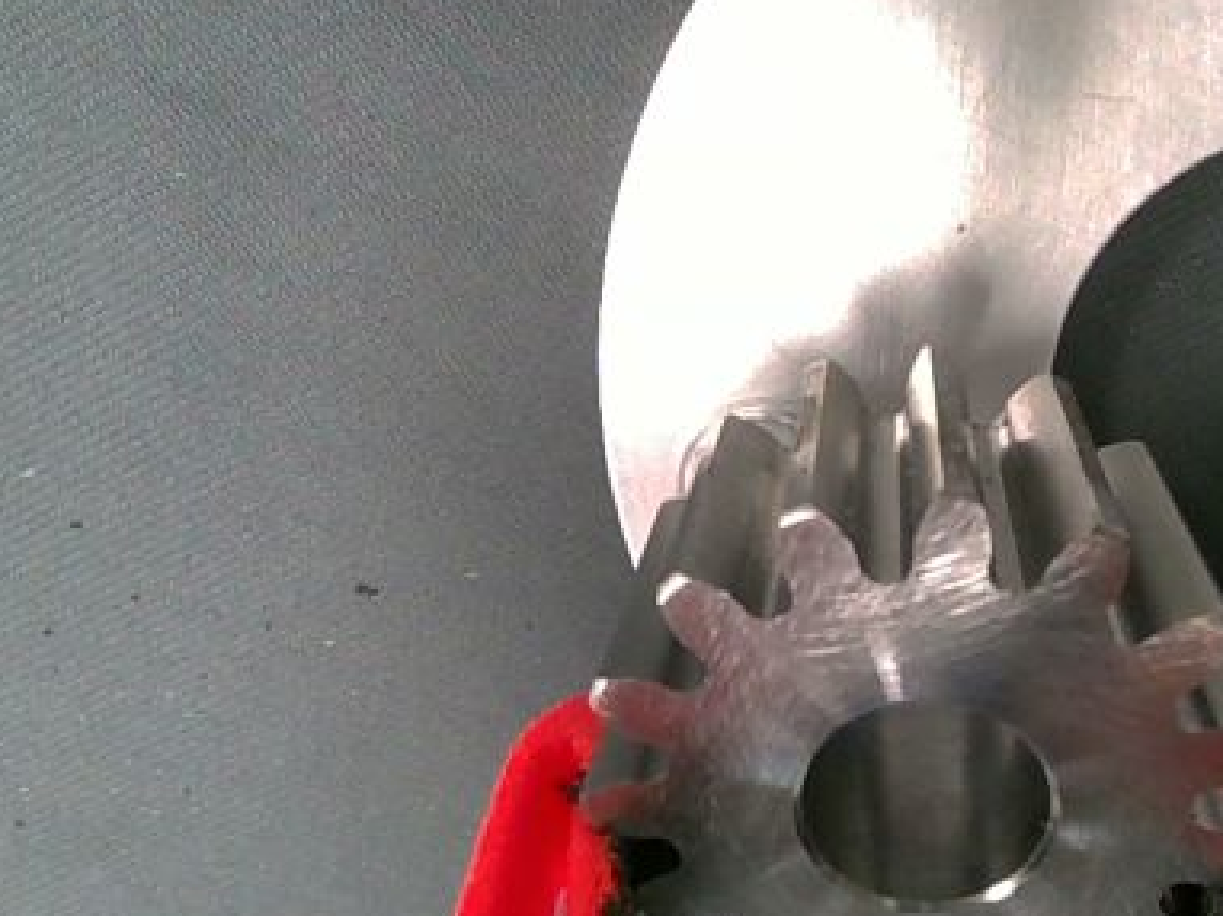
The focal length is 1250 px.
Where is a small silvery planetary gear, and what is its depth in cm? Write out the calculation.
Position in the image: (914, 760)
Endpoints: (679, 861), (1194, 556)
Size in the image = √((1194 - 679)² + (861 - 556)²) = 599 px
Physical size ≈ 3.7 cm
Depth = focal length · physical size / size in the image = 1250 · 3.7 / 599 = 7.7 cm
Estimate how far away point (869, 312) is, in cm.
11.5
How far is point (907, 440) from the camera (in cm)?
9.3
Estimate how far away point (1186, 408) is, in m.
0.124
